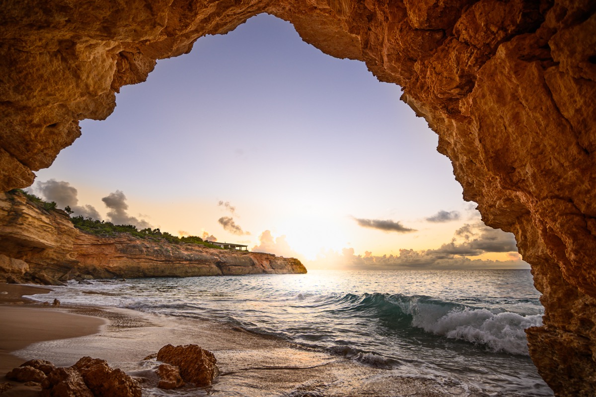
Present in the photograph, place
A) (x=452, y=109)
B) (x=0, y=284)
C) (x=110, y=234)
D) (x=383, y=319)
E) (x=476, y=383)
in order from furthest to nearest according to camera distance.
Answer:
(x=110, y=234)
(x=0, y=284)
(x=383, y=319)
(x=476, y=383)
(x=452, y=109)

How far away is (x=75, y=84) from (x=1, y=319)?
7.01 metres

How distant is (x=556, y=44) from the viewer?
266cm

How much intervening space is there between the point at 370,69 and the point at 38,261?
29323mm

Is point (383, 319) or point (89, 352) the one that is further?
point (383, 319)

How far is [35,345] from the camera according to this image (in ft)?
17.6

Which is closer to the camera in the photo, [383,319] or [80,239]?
[383,319]

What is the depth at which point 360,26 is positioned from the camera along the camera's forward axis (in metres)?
5.82

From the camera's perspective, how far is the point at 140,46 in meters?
6.89

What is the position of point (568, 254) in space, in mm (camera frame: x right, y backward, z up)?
(3245, -3260, -676)

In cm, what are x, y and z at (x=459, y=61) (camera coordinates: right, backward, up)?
(219, -369, 186)

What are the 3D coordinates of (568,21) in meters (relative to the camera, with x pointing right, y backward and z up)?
(2.53, -2.53, 1.65)

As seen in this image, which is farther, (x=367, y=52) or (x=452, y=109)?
(x=367, y=52)

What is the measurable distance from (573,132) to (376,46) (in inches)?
170

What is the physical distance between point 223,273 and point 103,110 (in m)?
61.3

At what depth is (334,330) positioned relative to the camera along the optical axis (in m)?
9.45

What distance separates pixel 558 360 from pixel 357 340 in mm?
4690

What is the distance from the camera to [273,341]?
775cm

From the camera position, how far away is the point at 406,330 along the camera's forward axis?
1021 centimetres

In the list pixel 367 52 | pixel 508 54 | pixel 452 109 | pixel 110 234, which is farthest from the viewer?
pixel 110 234

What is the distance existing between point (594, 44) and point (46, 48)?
6.74 meters

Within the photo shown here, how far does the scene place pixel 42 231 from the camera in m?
19.8

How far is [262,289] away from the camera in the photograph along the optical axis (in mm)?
26875
